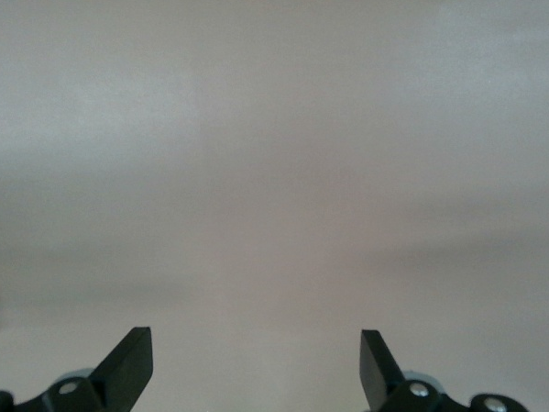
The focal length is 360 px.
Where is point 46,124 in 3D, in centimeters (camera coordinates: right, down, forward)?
(-34.8, -12.4, 54.6)

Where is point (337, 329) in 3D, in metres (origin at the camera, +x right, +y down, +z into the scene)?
(0.104, 0.203, 0.578)

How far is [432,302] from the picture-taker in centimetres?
55.9

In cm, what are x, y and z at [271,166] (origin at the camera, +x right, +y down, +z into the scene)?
(-0.4, -5.9, 53.7)

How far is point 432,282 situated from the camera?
55.4cm

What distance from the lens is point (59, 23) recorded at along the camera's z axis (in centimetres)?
51.9

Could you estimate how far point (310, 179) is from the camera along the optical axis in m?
0.537

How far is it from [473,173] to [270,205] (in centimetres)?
30.8

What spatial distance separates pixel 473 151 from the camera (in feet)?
1.687

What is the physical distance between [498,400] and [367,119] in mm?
464

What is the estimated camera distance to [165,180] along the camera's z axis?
55.0 centimetres

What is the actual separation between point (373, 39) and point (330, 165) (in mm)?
186

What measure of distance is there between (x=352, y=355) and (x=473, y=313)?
20.7 cm

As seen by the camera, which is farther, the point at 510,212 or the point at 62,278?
the point at 62,278

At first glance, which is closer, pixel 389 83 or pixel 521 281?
pixel 389 83

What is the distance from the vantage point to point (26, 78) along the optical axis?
53.6cm

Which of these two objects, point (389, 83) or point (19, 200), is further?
point (19, 200)

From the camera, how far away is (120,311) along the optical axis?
0.596 metres

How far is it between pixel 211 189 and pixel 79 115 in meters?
0.228

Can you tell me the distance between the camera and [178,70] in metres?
0.520

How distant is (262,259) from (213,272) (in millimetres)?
83

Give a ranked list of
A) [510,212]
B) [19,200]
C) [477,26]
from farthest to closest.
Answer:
[19,200], [510,212], [477,26]

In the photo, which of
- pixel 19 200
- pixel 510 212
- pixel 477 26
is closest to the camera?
pixel 477 26
